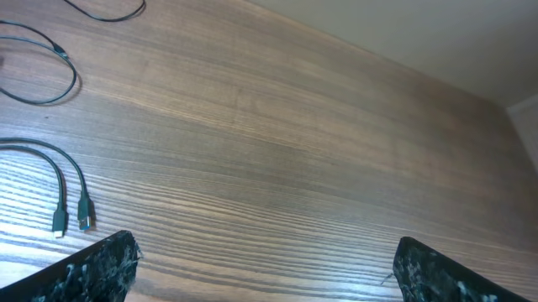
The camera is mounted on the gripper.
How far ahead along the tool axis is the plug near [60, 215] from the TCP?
roughly 18.2 cm
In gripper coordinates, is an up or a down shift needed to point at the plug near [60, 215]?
down
